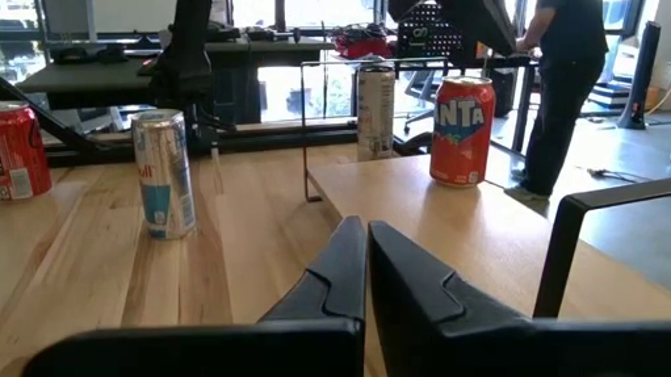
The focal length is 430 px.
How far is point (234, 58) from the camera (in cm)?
113.2
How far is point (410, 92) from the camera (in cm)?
377.2
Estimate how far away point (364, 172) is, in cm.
54.9
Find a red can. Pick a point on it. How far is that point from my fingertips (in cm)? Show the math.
Where the fingertips would meet: at (377, 238), depth ≈ 10.9 cm
Red can: at (7, 134), depth ≈ 51.1 cm
Forward = object depth - fingertip depth = 51.1 - 10.9 = 40.2 cm
Right of the fingertips ≈ -40.8 cm
Down from the fingertips ≈ -5.6 cm
Distance = sqrt(forward^2 + right^2 + down^2) = sqrt(40.2^2 + (-40.8)^2 + (-5.6)^2) = 57.6 cm
